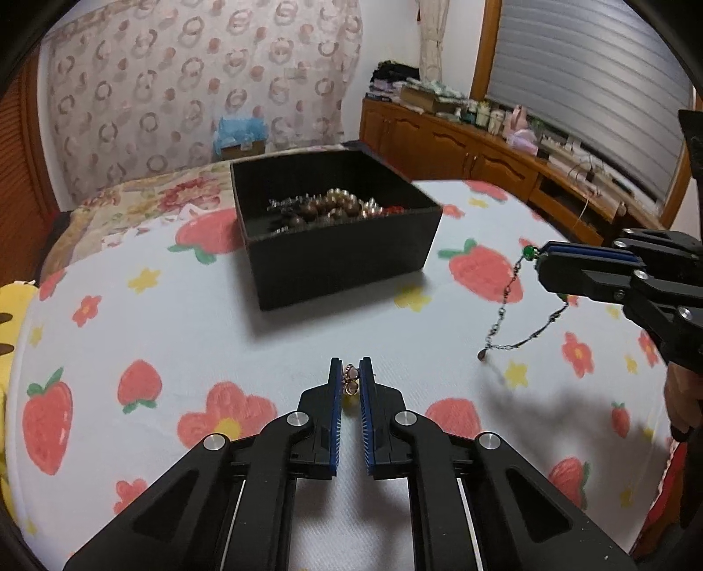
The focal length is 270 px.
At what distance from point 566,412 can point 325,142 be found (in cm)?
220.9

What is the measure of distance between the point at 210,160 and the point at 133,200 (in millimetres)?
998

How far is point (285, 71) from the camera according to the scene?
1357 mm

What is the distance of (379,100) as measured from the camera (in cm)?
167.7

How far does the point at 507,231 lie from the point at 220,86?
196.5 centimetres

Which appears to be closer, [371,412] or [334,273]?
[371,412]

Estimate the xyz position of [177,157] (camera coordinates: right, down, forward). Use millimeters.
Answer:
(-1224, -991, 1420)

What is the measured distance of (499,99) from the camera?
49.26 inches

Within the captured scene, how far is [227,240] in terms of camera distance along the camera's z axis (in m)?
0.213

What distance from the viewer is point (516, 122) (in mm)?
1054

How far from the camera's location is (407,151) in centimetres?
162.2

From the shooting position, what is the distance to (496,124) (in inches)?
47.76

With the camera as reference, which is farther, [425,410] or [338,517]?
[425,410]

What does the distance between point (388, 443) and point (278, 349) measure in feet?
0.312

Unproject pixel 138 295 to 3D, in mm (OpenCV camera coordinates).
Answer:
(-165, -2, 162)

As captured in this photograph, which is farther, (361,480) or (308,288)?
(308,288)

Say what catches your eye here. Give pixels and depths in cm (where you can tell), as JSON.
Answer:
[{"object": "chain", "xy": [501, 312]}, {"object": "box", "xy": [343, 264], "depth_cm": 16.6}, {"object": "small gold earring", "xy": [350, 383], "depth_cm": 13.6}, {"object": "cloth", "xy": [176, 325], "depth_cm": 15.1}]

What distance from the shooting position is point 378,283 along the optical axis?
0.640 feet
